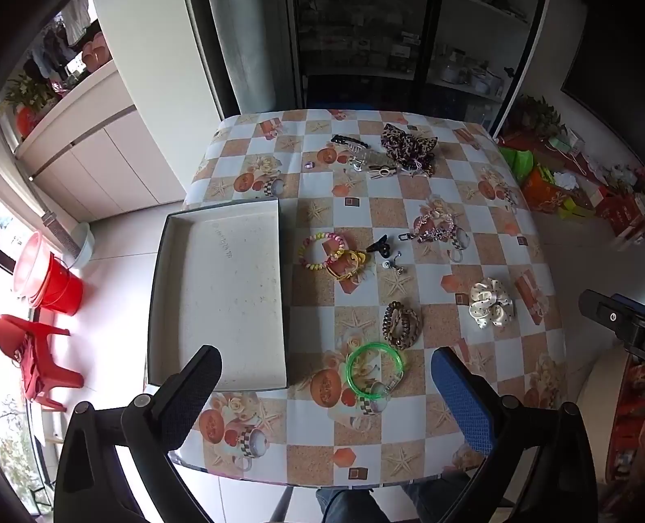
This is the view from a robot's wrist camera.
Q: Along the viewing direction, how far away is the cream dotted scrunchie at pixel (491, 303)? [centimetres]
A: 29.8 cm
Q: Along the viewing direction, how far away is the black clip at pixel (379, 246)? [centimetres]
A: 37.6 cm
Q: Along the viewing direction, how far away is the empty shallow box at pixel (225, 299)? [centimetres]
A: 35.5 cm
